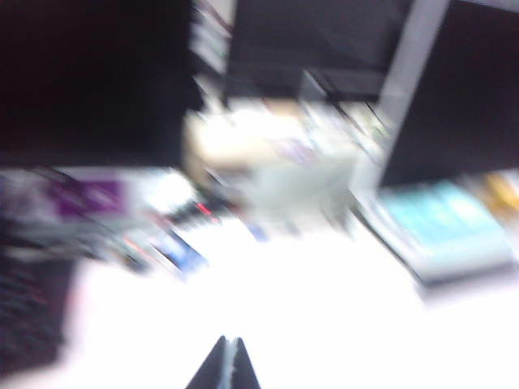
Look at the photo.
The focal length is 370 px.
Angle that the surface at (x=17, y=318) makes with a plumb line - 78 degrees
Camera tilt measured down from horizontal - 31 degrees
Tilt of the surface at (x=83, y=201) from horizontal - 88 degrees
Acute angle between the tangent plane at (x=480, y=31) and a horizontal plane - 82 degrees
